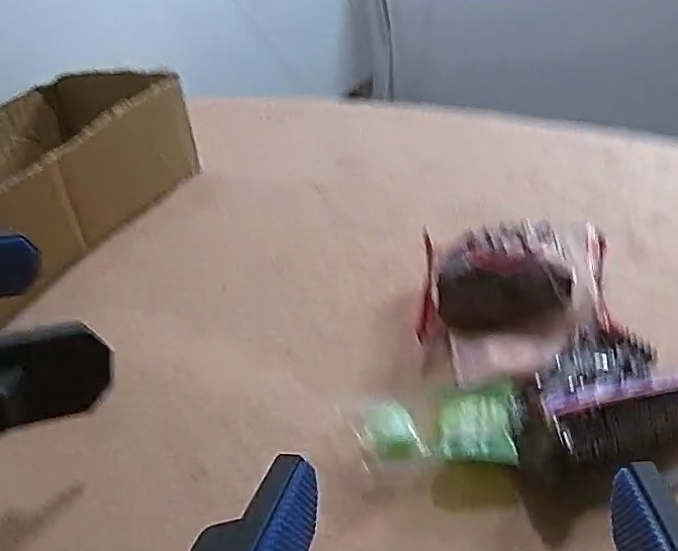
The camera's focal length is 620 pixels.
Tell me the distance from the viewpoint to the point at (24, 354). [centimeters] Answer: 11.0 centimeters
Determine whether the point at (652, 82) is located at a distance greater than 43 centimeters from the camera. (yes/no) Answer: yes
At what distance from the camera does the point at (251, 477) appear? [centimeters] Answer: 18.9 centimeters
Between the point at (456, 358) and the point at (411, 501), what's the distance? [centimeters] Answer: 6.0 centimeters
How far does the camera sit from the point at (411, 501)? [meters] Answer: 0.171 meters
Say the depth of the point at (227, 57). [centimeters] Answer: 63.9 centimeters
